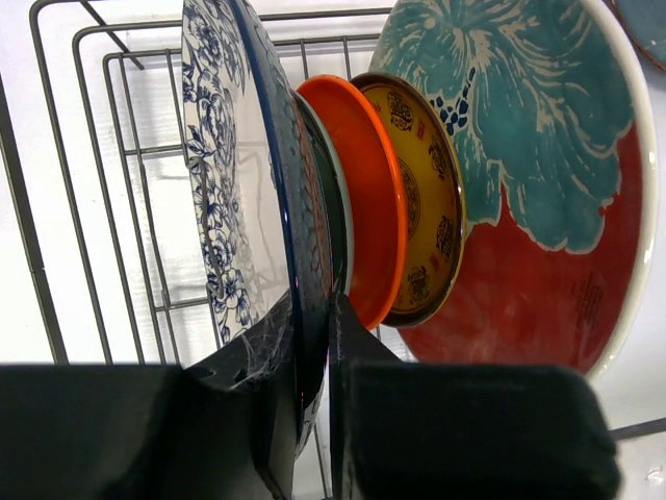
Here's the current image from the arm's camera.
Q1. What's the distance between the small yellow plate at [427, 199] and pixel [377, 164]?
(1) 38 millimeters
(2) 24 millimeters
A1. 1

Q2. In this image, which is closer: pixel [377, 164] or pixel [138, 20]?
(1) pixel [138, 20]
(2) pixel [377, 164]
A2. 2

Q3. i need the depth for the small yellow plate at [427, 199]
(1) 114 millimeters
(2) 208 millimeters
A3. 2

